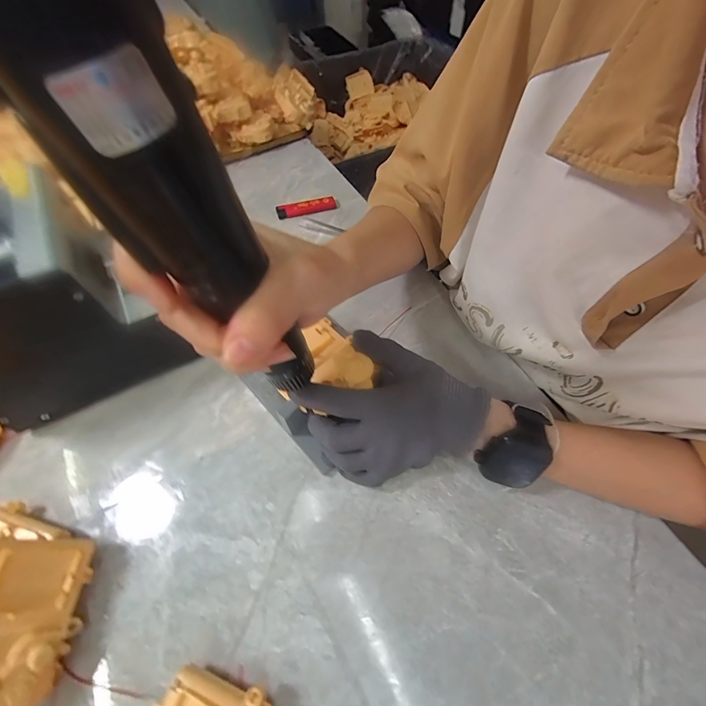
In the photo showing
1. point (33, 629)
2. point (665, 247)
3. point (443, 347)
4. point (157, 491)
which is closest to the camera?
point (665, 247)

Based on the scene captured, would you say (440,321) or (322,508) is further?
(440,321)

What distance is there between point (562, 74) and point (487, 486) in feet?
0.926

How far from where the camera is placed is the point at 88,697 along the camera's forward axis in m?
0.217

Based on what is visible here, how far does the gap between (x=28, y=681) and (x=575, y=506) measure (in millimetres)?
386

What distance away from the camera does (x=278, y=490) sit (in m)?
0.280

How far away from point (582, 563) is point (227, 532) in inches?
10.68

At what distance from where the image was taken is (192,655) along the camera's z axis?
228mm

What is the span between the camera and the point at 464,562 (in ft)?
0.835

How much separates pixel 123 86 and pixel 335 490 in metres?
0.271

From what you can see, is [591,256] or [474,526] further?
[474,526]

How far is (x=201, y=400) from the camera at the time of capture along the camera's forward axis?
316 mm

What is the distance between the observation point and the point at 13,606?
0.200 m

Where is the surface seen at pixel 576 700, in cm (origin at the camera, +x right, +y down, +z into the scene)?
(14.5, 22.5, 21.7)

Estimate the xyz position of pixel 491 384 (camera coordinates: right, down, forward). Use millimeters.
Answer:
(136, 31, 331)

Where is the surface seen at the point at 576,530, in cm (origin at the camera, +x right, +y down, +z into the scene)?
(17.7, 14.0, 26.6)

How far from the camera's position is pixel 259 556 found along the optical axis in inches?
10.09

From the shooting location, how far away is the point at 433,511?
0.272m

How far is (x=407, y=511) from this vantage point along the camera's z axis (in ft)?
0.892

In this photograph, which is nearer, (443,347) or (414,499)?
(414,499)

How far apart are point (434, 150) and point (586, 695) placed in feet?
1.333

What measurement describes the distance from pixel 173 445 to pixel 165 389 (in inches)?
2.22

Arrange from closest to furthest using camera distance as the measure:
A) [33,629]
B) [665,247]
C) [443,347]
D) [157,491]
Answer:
[665,247] < [33,629] < [157,491] < [443,347]
